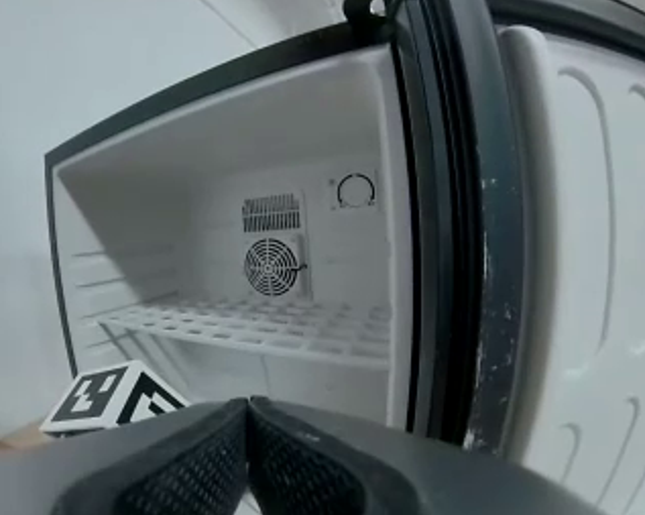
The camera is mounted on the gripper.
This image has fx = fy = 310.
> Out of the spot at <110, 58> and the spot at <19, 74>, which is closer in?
spot at <19, 74>
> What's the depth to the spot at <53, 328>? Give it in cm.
48.0
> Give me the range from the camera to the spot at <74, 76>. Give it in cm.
49.7
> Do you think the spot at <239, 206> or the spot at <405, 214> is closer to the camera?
spot at <405, 214>
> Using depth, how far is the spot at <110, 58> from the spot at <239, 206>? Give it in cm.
65.0
